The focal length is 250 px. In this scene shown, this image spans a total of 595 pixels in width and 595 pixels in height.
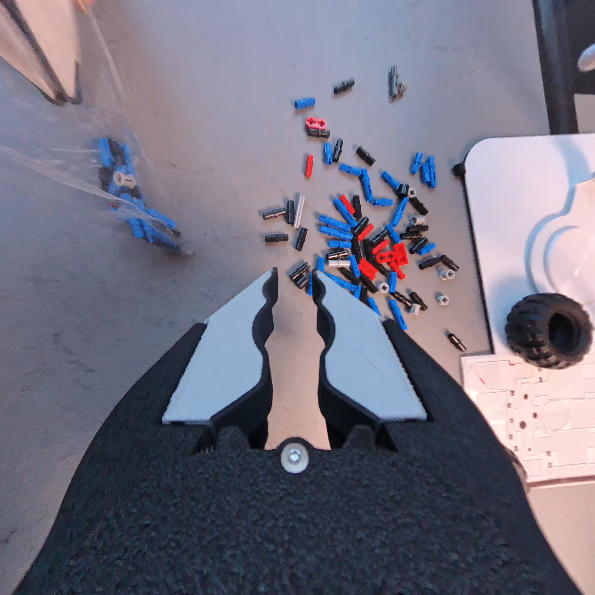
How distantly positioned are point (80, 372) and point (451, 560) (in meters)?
0.193

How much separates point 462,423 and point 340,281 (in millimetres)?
126

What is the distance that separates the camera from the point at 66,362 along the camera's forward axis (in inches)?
5.95

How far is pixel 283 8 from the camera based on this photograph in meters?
0.185

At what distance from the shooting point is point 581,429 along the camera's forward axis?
20.2 cm

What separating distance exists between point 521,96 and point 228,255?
0.287 meters

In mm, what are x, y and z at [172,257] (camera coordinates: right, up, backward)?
(-82, 26, -165)

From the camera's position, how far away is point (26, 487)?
0.144 m

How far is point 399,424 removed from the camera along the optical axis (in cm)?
6.2

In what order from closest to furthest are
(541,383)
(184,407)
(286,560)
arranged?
(286,560)
(184,407)
(541,383)

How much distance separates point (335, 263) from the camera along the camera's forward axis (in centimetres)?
17.9

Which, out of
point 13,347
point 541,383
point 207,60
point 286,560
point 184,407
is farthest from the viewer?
point 541,383

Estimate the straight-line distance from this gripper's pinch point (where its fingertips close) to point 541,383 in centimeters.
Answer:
21.9

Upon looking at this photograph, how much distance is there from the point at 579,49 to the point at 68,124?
428mm

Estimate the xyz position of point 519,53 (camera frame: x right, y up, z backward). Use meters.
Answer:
(0.194, 0.214, -0.219)

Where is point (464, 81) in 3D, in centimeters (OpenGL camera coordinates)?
(14.0, 18.1, -20.8)

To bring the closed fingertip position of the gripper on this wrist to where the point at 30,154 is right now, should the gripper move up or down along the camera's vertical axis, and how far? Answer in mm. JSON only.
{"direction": "up", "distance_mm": 73}

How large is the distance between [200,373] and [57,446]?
0.492 feet

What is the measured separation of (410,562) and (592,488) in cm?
31.0

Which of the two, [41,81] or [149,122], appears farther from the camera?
[149,122]

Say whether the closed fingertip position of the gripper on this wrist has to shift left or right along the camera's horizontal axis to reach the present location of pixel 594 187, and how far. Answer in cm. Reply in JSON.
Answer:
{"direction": "right", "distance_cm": 25.5}

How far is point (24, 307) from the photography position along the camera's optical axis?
0.489 feet

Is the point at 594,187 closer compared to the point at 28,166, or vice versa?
the point at 28,166

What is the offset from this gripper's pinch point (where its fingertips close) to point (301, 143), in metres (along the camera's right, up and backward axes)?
(0.003, 0.099, -0.031)

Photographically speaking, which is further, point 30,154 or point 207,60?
point 207,60

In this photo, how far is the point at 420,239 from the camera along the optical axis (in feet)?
0.625

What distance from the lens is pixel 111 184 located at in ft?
0.525
